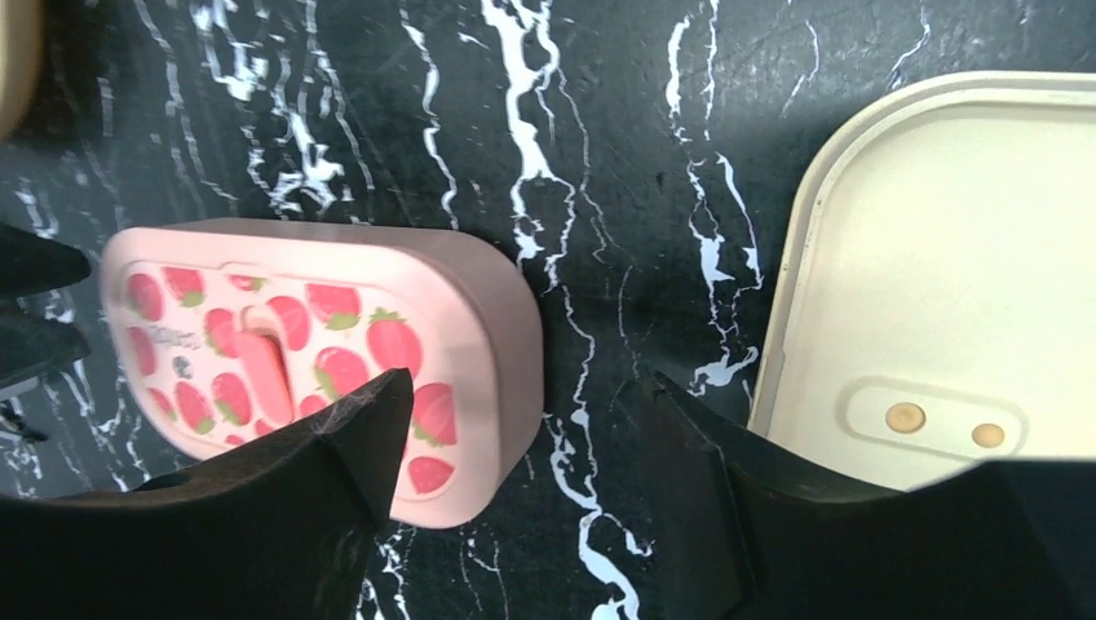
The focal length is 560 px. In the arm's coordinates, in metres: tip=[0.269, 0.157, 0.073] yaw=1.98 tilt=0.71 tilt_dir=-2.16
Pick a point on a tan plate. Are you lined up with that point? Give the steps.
Tan plate: at (933, 319)
Where the gripper would land if lowered straight down: (596, 319)
Gap right in the picture: about 0.102 m
Gap up in the picture: about 0.014 m
Picture right, in the arm's axes = (cos(yaw), sin(yaw)) = (cos(1.98), sin(1.98)) = (-0.398, 0.917)
Picture up, in the arm's axes = (-sin(yaw), cos(yaw)) = (-0.917, -0.398)
Move = gap right * picture right + gap up * picture up = 0.102 * (-0.398, 0.917) + 0.014 * (-0.917, -0.398) = (-0.053, 0.088) m
Target = tip + move = (0.269, 0.157) + (-0.053, 0.088) = (0.216, 0.245) m
Length of the move = sqrt((-0.053)^2 + 0.088^2) = 0.103 m
Lined up (within 0.02 m)? 0.103 >= 0.02, so no
